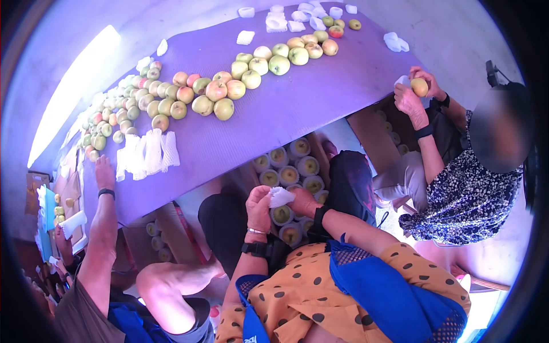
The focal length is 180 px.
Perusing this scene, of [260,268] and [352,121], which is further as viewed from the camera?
[352,121]

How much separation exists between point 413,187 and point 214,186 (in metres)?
0.88

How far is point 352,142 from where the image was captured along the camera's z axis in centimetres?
86.7

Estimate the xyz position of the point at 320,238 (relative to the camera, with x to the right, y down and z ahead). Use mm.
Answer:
(137, 181, 426)

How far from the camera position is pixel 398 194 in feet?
1.61

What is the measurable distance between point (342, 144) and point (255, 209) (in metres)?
0.67

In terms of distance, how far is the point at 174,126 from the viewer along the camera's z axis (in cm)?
51.0

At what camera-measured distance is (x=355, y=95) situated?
1.592 feet

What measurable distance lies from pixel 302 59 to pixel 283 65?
0.261 ft

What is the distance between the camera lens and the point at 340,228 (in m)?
0.38

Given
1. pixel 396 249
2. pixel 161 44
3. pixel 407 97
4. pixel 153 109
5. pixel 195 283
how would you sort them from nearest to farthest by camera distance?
1. pixel 396 249
2. pixel 407 97
3. pixel 195 283
4. pixel 153 109
5. pixel 161 44

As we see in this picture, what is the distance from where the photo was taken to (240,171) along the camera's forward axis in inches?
30.02

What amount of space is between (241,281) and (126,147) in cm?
58.4

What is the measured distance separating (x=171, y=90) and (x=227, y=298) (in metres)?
0.66

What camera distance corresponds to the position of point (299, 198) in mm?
476

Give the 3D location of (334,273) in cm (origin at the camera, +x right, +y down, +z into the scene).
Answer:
(10.3, 16.3, 22.9)

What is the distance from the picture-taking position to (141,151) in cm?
46.6

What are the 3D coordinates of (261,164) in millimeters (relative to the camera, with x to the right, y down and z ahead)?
(-31, -23, 738)

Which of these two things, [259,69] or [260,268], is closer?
[260,268]

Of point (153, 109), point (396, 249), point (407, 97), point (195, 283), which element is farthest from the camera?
point (153, 109)

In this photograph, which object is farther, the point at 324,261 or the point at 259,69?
the point at 259,69

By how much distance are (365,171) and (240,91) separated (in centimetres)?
41.4

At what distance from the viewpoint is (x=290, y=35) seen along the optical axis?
60.5 cm
